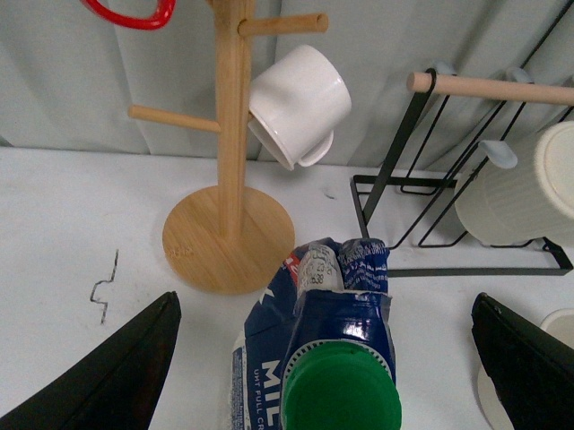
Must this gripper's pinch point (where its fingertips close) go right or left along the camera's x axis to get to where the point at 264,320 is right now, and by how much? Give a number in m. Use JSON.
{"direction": "left", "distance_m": 0.020}

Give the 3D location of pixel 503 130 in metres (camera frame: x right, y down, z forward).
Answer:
(0.223, -0.093, 0.366)

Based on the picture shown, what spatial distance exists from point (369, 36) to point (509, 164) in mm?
148

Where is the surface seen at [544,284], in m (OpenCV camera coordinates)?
(0.276, 0.068, 0.380)

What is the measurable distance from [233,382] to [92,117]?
29.5 cm

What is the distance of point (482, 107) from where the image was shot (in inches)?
13.63

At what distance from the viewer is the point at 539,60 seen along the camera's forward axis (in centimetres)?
32.3

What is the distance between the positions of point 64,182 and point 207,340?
23.1 centimetres

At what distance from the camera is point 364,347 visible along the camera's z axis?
0.290ft

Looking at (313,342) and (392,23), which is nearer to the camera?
(313,342)

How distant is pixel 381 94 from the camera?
1.118ft

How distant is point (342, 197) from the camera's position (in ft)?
1.36

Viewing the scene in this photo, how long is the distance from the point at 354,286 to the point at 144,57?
0.892 feet

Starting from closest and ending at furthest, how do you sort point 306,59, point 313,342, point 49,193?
1. point 313,342
2. point 306,59
3. point 49,193

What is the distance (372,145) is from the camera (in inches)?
16.10

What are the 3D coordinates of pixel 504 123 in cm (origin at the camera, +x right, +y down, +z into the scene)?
(21.8, -9.8, 35.5)

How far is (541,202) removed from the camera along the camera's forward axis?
242 millimetres

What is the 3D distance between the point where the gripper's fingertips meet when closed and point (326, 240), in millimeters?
29

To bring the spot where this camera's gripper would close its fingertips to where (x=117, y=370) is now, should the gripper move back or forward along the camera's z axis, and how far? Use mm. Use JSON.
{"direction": "back", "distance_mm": 32}

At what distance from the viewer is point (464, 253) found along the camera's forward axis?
1.244 ft

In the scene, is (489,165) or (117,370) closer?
(117,370)

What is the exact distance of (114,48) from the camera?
11.30 inches

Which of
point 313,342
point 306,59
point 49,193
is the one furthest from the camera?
point 49,193

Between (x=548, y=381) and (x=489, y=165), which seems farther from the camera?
(x=489, y=165)

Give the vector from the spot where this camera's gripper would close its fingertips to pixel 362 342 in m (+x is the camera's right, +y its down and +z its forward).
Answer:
(0.010, 0.009, -0.013)

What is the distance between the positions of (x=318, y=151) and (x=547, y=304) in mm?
286

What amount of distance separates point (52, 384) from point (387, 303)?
8.1 cm
